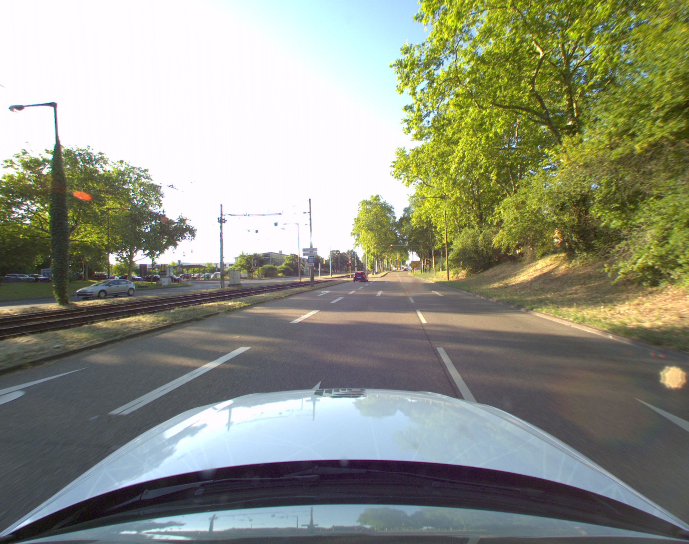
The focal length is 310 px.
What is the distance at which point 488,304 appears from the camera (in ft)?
44.6

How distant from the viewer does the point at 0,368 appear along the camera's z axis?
15.3 ft

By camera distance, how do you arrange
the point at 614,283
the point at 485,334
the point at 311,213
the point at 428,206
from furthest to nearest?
the point at 428,206
the point at 311,213
the point at 614,283
the point at 485,334

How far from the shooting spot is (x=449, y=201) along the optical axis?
36.0 meters

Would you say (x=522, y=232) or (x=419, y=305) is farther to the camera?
(x=522, y=232)

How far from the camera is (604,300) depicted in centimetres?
1061

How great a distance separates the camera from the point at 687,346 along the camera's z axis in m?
5.43

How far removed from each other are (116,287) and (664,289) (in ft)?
104

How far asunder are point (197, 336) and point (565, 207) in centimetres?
2098

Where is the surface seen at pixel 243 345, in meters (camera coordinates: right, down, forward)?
(-2.11, 1.50, 6.43)

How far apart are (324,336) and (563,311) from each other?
7.72 meters

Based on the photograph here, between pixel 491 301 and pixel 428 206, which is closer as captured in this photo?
pixel 491 301

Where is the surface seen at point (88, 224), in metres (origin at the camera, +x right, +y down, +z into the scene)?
(-29.06, -5.32, 34.50)

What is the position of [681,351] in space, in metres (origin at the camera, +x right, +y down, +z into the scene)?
(5.58, 1.31, 5.36)

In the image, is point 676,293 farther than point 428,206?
No

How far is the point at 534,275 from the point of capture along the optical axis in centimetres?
1984

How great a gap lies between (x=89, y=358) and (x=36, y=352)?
2.94ft

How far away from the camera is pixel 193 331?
26.5ft

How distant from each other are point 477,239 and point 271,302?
2964cm

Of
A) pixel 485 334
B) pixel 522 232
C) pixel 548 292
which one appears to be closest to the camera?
pixel 485 334

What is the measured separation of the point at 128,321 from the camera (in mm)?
8459

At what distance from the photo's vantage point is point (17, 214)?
29.3m

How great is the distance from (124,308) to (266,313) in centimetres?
824
